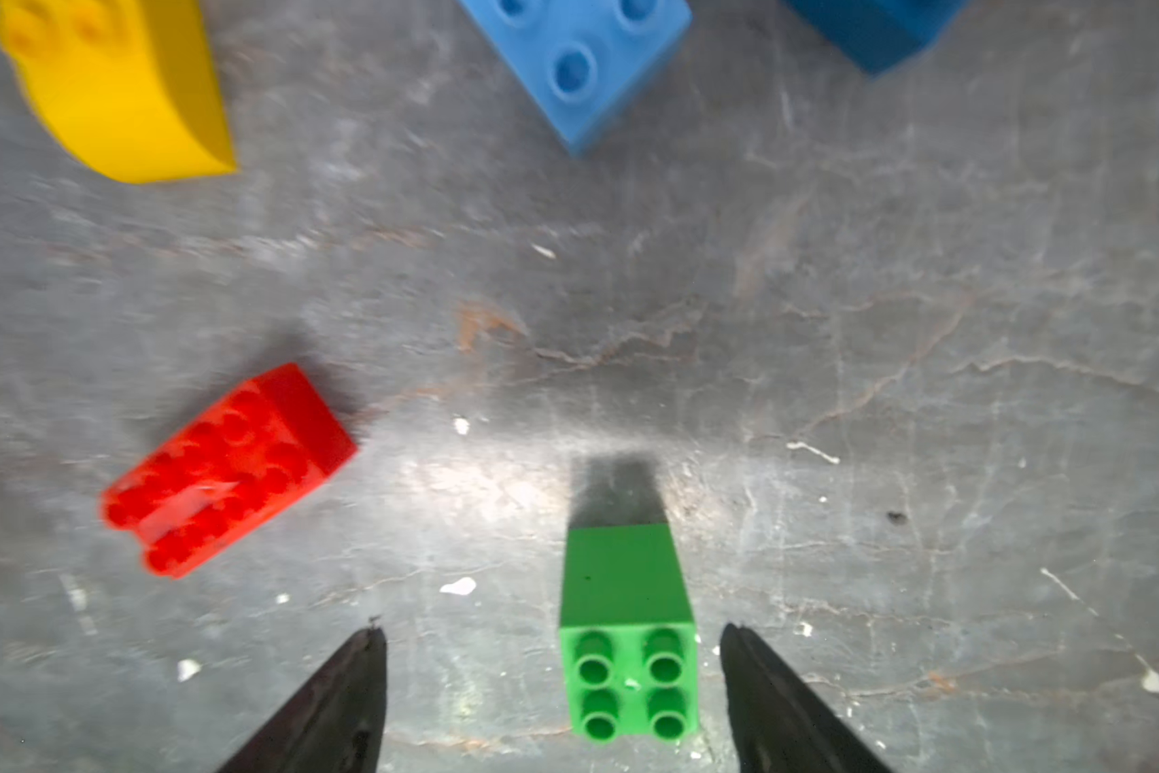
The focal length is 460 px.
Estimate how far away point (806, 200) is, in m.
0.11
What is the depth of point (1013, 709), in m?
0.15
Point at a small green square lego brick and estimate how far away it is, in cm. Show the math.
Pixel: (625, 610)
Edge pixels: (561, 638), (695, 631)
Size in the image = √((695 − 561)² + (638 − 631)²) = 134 px
True size ≈ 3.1 cm
Distance = focal length × true size ÷ size in the image = 460 × 3.1 ÷ 134 = 10.6 cm
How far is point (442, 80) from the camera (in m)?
0.11
